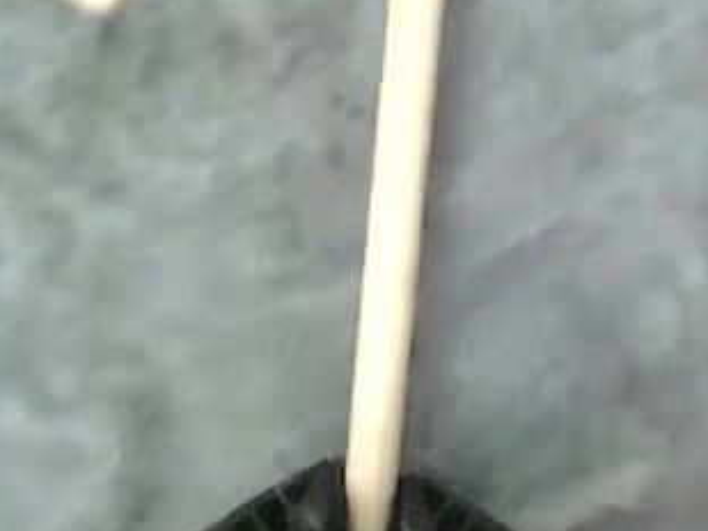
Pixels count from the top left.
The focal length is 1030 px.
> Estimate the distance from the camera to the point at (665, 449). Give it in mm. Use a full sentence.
Seen from the camera, the point at (665, 449) lies at a depth of 125 millimetres.
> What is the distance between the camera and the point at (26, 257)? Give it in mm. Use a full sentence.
The point at (26, 257) appears at a camera distance of 124 millimetres.
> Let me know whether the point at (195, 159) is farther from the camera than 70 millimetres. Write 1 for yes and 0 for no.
1
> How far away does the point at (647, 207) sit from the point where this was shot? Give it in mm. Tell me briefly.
The point at (647, 207) sits 122 millimetres from the camera.
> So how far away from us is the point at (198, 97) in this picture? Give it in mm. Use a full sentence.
The range from the camera to the point at (198, 97) is 122 millimetres.
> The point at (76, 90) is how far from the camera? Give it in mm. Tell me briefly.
The depth of the point at (76, 90) is 122 millimetres.
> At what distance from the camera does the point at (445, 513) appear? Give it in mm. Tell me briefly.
The point at (445, 513) is at a depth of 116 millimetres.
